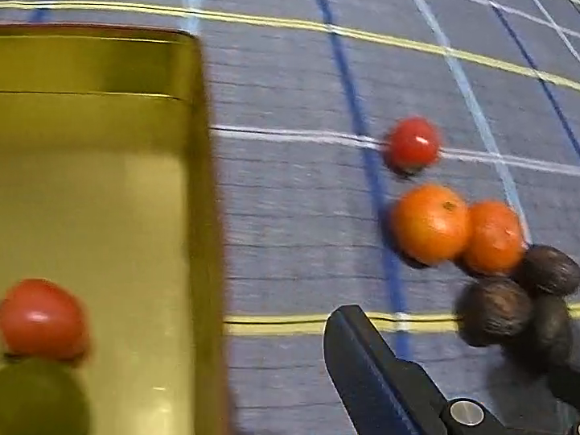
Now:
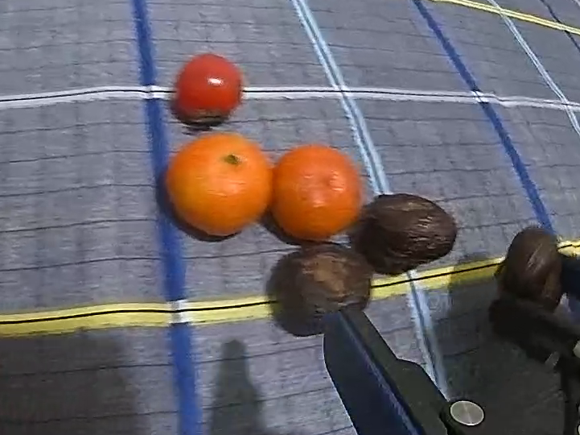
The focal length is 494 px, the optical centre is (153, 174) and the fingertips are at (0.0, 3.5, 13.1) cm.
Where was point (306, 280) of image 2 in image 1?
[486, 302]
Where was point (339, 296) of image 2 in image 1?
[509, 316]
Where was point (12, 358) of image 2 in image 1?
[278, 353]
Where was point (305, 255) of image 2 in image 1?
[485, 284]
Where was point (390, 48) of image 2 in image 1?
[525, 123]
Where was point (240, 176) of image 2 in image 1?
[453, 219]
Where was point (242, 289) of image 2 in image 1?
[440, 307]
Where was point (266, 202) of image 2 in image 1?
[466, 242]
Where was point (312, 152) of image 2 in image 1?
[494, 205]
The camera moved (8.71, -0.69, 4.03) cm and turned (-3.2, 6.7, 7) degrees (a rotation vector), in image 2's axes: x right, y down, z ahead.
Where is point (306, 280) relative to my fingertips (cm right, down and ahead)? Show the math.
Same point in image 1: (486, 302)
Lens distortion: too large to triangulate
Depth ~ 16.6 cm
Right of the camera ~ 5.4 cm
Down from the camera ~ 3.7 cm
Offset = (right, down, depth) - fingertips = (5.4, 3.7, 16.6) - (0.0, 3.5, 13.1) = (5.4, 0.2, 3.5) cm
Between the fingers? no
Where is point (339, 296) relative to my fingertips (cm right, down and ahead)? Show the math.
Same point in image 1: (509, 316)
Lens distortion: too large to triangulate
Depth ~ 16.1 cm
Right of the camera ~ 6.5 cm
Down from the camera ~ 4.3 cm
Offset = (right, down, depth) - fingertips = (6.5, 4.3, 16.1) - (0.0, 3.5, 13.1) = (6.5, 0.8, 3.0) cm
Between the fingers? no
